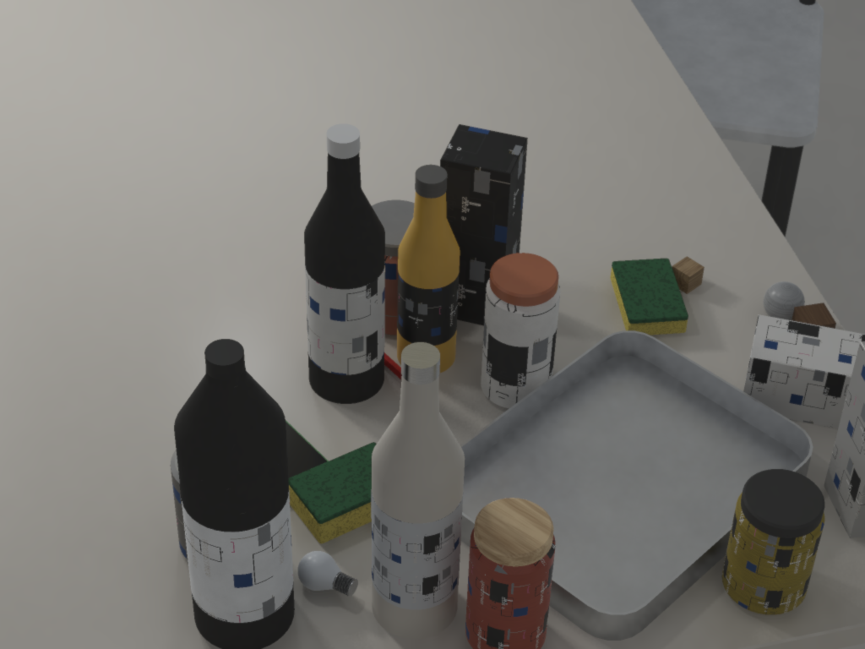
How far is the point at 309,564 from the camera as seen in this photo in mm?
1535

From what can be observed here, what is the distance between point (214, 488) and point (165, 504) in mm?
275

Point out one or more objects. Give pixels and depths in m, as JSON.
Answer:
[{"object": "bottle", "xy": [236, 504], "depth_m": 1.379}, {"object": "ball", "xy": [783, 300], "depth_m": 1.809}]

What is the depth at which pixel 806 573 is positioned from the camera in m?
1.517

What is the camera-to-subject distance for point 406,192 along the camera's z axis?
78.37 inches

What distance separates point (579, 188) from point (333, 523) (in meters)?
0.595

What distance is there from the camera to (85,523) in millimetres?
1608

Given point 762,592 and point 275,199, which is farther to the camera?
point 275,199

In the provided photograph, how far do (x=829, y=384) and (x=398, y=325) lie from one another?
427 mm

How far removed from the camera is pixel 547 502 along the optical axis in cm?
163.7

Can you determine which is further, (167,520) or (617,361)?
(617,361)

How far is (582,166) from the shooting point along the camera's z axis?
6.677 feet

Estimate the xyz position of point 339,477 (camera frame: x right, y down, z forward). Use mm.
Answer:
(-86, 141, 1612)

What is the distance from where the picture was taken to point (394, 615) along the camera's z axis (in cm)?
150.3

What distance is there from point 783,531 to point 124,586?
579mm

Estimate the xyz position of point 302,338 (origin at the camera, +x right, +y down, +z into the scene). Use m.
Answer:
(-0.134, 0.014, 1.803)

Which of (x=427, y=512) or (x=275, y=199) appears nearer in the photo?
(x=427, y=512)

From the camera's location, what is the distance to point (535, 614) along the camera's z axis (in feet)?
4.792
